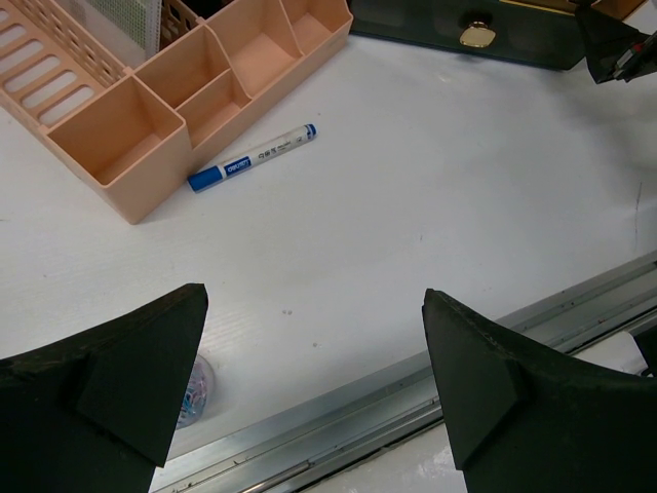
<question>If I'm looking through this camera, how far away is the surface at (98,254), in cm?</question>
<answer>roughly 36.5 cm</answer>
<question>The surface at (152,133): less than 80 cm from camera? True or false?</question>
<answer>true</answer>
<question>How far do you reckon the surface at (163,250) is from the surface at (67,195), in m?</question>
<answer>roughly 0.103 m</answer>
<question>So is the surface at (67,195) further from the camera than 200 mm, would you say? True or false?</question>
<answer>true</answer>
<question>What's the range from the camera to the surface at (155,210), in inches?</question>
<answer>roughly 15.2 in</answer>
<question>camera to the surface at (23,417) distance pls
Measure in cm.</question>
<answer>roughly 6.2 cm</answer>
